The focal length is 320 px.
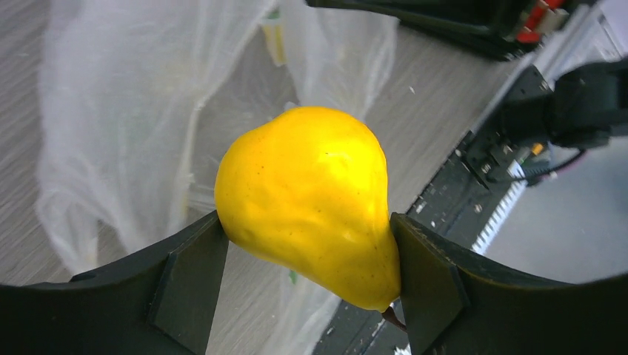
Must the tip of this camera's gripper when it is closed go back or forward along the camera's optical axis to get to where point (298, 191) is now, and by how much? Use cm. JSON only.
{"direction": "back", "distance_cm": 3.7}

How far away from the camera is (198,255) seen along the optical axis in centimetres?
10.6

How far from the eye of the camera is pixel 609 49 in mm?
552

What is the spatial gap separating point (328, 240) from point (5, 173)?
0.29m

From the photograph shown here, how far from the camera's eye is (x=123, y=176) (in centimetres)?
28.2

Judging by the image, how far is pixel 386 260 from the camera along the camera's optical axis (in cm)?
12.0

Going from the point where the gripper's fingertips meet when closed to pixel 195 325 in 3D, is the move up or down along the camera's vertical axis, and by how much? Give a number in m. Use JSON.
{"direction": "down", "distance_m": 0.030}

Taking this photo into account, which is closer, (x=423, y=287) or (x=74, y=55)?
(x=423, y=287)

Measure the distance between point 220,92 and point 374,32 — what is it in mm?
199

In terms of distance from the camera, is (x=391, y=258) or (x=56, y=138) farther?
(x=56, y=138)

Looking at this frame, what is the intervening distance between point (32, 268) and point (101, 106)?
144 millimetres

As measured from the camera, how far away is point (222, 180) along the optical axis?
4.75 inches

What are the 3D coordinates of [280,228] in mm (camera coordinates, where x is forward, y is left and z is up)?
(114, 12, -18)

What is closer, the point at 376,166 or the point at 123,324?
the point at 123,324

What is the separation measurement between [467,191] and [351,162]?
364 millimetres

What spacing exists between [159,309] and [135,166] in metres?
0.24

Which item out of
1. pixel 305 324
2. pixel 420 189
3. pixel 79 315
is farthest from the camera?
pixel 420 189

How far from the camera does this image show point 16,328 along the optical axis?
0.05m

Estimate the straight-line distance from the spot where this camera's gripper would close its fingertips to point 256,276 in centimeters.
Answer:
19.8

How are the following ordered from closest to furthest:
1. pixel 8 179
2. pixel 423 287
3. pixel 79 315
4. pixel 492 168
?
pixel 79 315 → pixel 423 287 → pixel 8 179 → pixel 492 168

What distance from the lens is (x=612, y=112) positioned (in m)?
0.32

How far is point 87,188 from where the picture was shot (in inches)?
10.70

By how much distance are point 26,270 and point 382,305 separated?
291 mm

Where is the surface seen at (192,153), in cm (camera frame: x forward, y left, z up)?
(30.3, 11.6, 2.4)

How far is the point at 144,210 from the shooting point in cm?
28.7

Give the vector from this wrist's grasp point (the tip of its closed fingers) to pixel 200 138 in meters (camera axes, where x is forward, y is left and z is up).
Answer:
(0.157, 0.106, 0.056)

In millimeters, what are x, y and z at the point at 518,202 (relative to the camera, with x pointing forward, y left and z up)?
(459, -296, -35)
